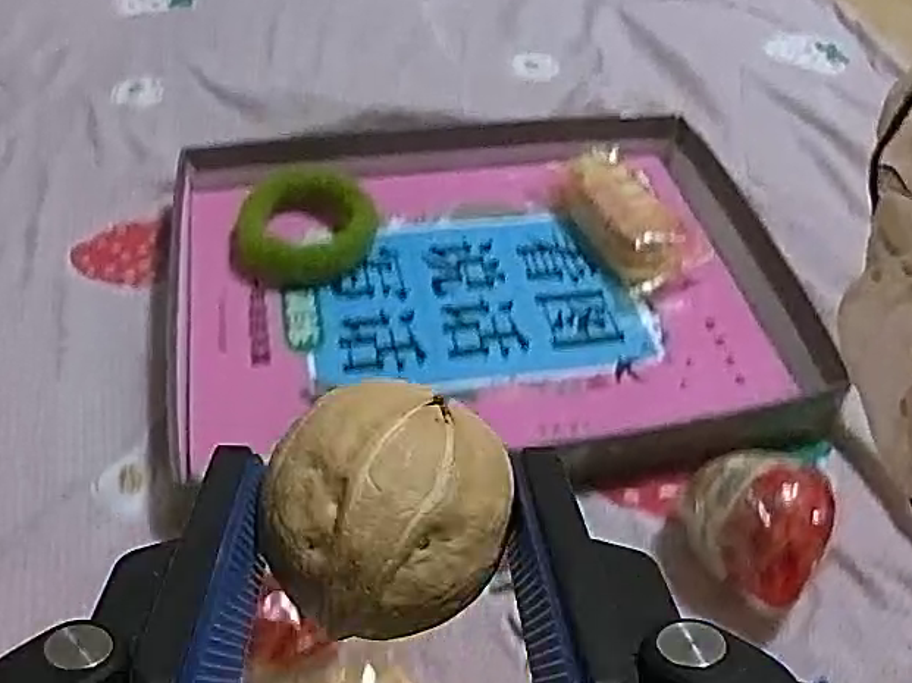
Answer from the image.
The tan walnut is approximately 3.1 cm in width.
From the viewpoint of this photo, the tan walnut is 10.4 cm away.
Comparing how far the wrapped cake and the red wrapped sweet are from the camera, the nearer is the red wrapped sweet.
